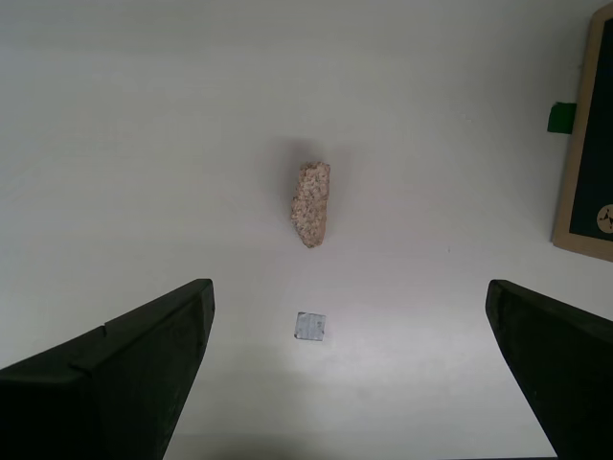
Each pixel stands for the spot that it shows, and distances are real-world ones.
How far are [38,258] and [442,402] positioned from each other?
37.3 cm

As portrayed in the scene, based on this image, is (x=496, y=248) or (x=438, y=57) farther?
(x=496, y=248)

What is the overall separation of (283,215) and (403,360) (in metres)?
0.17

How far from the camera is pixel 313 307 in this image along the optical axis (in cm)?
32.7

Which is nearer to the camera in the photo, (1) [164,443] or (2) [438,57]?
(1) [164,443]

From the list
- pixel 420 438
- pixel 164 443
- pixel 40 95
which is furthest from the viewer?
pixel 420 438

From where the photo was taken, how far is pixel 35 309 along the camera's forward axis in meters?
0.31

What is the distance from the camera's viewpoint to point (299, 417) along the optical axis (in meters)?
0.34

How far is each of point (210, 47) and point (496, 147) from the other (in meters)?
0.25

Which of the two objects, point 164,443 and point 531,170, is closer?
point 164,443

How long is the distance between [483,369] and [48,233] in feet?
1.30

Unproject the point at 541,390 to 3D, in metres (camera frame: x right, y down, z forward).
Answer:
(0.051, 0.035, 0.084)

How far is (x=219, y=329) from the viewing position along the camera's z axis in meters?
0.32

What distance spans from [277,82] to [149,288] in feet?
0.64

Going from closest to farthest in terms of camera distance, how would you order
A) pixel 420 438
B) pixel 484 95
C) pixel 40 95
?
pixel 40 95, pixel 484 95, pixel 420 438

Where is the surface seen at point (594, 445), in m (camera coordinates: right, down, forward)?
(0.053, 0.040, 0.071)

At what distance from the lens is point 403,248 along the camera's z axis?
12.91 inches

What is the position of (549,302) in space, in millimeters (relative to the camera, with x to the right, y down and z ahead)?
(55, 16, 88)

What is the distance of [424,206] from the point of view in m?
0.32

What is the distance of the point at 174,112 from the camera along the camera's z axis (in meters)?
0.29

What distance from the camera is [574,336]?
0.245 feet

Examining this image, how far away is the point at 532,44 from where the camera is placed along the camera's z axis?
0.31 metres

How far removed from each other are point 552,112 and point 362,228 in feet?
0.63
